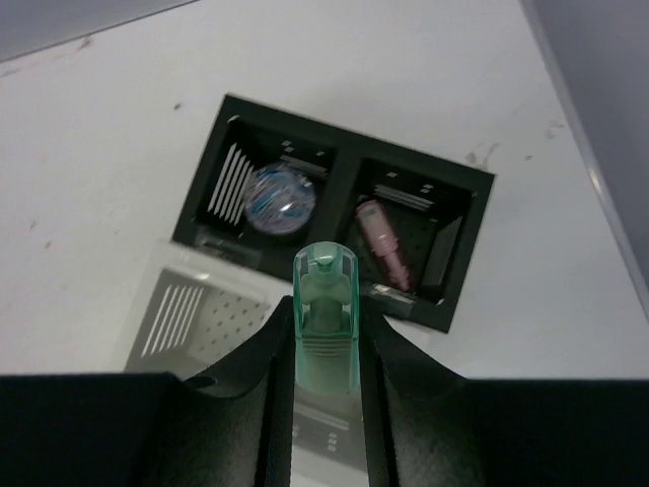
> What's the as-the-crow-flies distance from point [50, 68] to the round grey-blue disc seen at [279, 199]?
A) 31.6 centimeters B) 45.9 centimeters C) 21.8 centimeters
A)
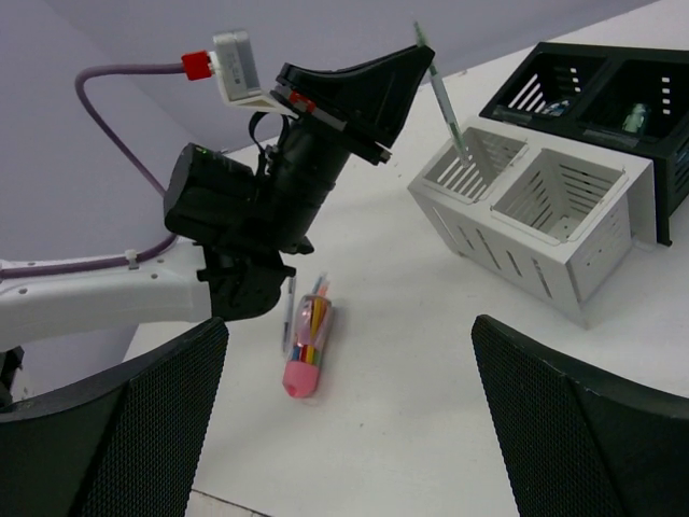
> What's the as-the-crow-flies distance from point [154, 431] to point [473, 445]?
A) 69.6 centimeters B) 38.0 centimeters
B)
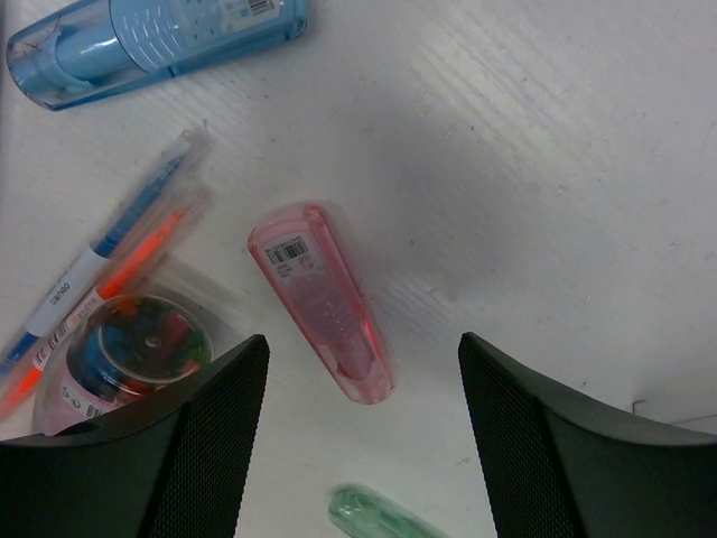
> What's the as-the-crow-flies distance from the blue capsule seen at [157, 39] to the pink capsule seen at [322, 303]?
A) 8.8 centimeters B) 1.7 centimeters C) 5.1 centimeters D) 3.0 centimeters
A)
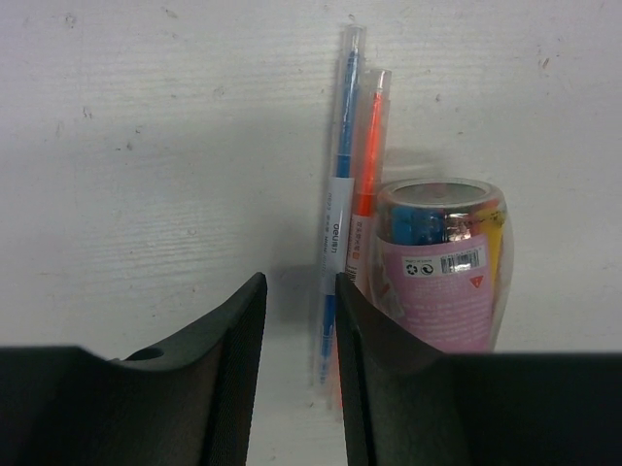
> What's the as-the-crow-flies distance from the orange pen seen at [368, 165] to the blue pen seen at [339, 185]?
1.4 centimeters
